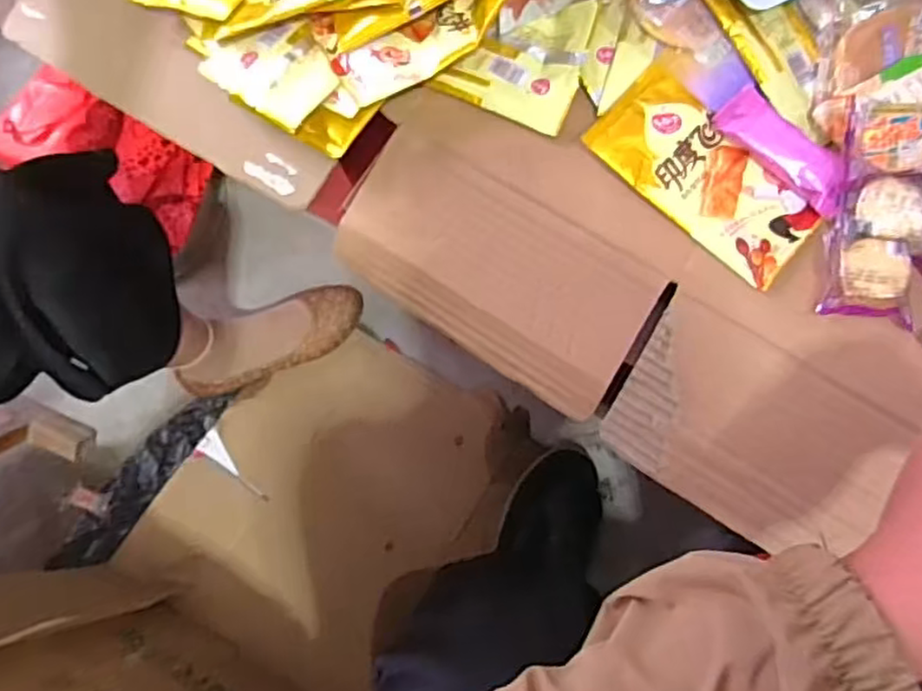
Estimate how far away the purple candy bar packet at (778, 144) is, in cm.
45.0
